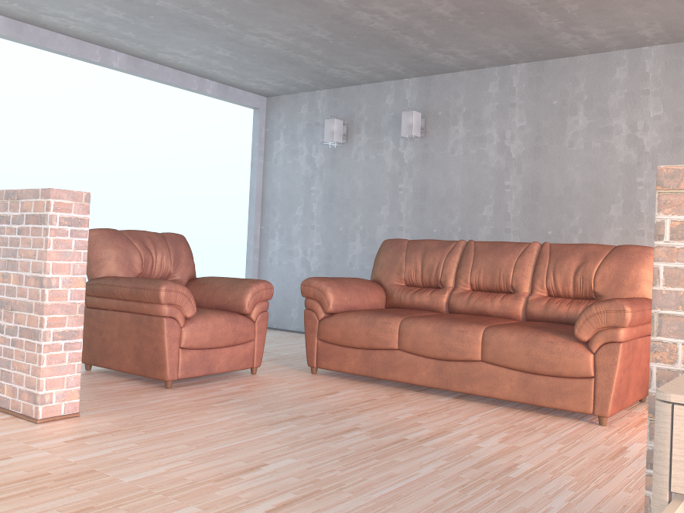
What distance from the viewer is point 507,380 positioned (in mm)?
3795

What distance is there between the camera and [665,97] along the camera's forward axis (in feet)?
16.2

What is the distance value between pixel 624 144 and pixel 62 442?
429cm

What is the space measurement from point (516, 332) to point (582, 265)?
0.82 metres

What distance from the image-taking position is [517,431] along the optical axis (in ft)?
10.9

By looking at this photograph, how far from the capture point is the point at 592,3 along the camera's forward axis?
4.25 metres

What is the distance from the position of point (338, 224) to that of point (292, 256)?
68 cm

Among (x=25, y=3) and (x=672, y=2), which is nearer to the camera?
(x=672, y=2)

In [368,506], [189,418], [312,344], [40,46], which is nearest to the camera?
[368,506]

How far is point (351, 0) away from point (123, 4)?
1598 mm

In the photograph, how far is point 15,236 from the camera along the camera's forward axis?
3.29 m

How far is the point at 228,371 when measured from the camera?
434 centimetres

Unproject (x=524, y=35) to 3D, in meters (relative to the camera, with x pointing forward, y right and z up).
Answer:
(4.93, 1.33, 1.61)

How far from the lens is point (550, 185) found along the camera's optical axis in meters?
5.45

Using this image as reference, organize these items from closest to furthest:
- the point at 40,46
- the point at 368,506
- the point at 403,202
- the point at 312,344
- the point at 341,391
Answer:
the point at 368,506
the point at 341,391
the point at 312,344
the point at 40,46
the point at 403,202

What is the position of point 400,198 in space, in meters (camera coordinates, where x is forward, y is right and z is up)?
(6.31, 0.54, 0.54)

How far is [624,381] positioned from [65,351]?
9.13ft

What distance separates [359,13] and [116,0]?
65.0 inches

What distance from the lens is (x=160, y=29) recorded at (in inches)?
206

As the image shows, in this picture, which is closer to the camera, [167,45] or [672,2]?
[672,2]

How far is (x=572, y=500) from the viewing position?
2.39 meters

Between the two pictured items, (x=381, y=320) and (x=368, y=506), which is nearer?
(x=368, y=506)

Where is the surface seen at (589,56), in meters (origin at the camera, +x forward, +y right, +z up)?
(5.28, 1.94, 1.56)
